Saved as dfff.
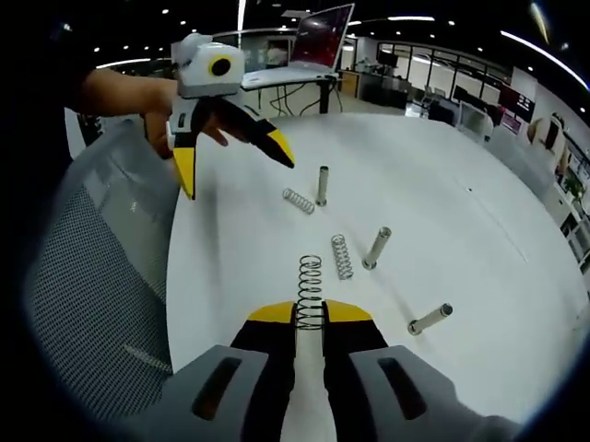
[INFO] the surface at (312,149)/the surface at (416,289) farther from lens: the surface at (312,149)
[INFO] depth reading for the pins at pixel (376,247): 0.185 m
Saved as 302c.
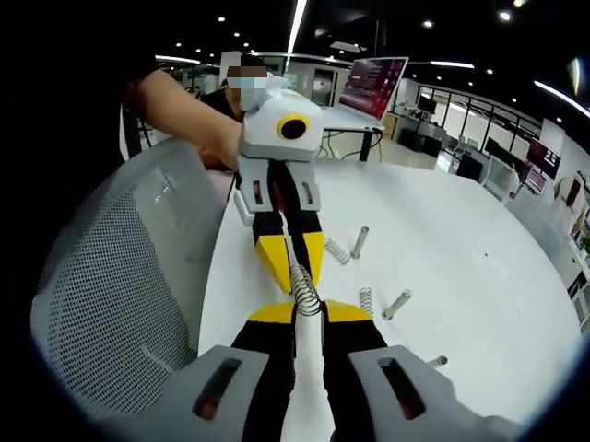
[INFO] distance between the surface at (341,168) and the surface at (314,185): 0.436 m
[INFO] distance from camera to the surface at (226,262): 0.270 m
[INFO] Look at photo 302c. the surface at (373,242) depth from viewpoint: 0.337 m
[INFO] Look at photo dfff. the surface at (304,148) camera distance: 0.410 m
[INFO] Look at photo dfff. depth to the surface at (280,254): 0.219 m
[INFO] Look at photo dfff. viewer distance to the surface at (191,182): 0.152 m
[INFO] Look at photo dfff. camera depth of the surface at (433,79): 3.436 m
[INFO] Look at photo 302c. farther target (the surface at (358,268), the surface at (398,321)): the surface at (358,268)
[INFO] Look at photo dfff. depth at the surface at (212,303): 0.172 m
